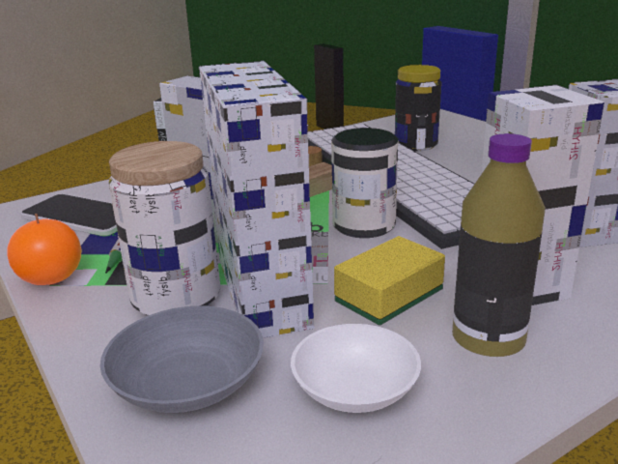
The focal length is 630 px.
Along the optical axis, the can at column 364, row 182 is offset behind the box at column 261, row 192 by 19.4 cm.
The z-distance from the camera to pixel column 151, row 115 is 418.3 cm.
Relative to the camera, the bowl at column 355, row 366 sits at a depth of 50.3 cm.
From the viewpoint of this photo, pixel column 473, row 432 is 44.0 cm away.
Looking at pixel column 363, row 318 and pixel column 324, row 133, what sits nearer the lens is pixel column 363, row 318.
The straight-line distance between the bowl at column 355, row 366 and the box at column 261, row 192 is 15.7 cm.
Pixel column 201, row 98 lies at roughly 64.6 cm from the camera.
From the viewpoint of this photo, pixel column 359, row 349 is 51.2 cm away.
